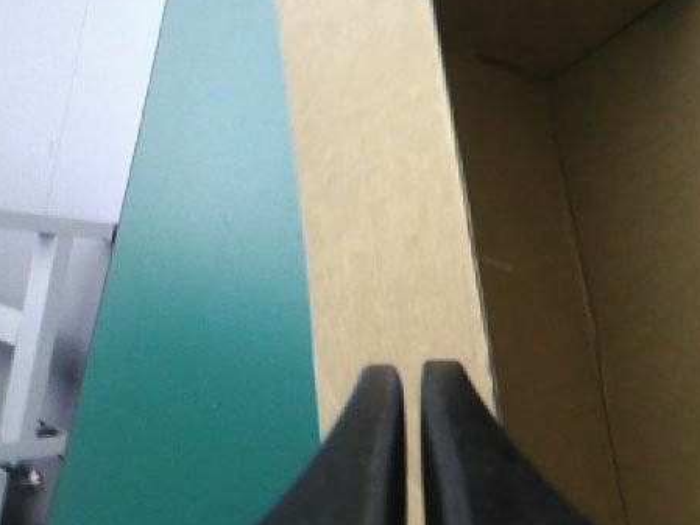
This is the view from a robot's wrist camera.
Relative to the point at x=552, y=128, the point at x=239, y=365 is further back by 0.21 meters.
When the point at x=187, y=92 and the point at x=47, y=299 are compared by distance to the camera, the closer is the point at x=187, y=92.
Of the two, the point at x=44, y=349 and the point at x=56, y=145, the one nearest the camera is the point at x=44, y=349.
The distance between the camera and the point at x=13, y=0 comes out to 2.25 meters.
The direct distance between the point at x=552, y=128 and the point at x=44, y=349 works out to 1.51 meters.
